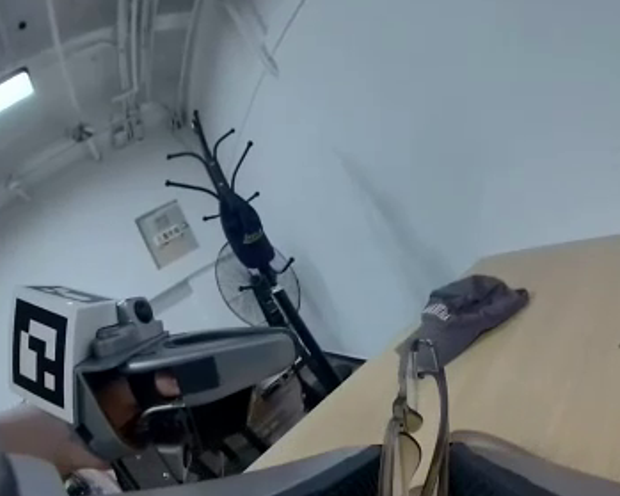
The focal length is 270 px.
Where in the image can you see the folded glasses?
(421,388)

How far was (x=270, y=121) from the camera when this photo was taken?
80.30 inches

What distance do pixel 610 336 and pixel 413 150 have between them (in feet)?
3.415

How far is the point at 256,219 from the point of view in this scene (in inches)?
48.37

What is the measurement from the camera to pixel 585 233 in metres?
0.571

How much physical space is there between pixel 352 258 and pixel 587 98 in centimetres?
148.5

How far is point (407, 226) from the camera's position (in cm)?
127.6

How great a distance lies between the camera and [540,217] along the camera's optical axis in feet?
2.294

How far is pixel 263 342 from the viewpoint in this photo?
169mm

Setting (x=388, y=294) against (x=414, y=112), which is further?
(x=388, y=294)

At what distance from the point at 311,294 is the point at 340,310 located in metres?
0.379

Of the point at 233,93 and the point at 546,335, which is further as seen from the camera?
the point at 233,93

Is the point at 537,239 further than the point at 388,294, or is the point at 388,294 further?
the point at 388,294

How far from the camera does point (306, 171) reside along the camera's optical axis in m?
1.865

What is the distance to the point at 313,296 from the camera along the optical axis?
2507mm

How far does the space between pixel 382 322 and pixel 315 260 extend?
74.8 centimetres

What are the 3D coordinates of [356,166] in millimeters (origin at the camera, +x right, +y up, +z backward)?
(226, 437, -1451)

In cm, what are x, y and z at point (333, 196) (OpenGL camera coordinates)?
(13.3, 31.7, -171.4)
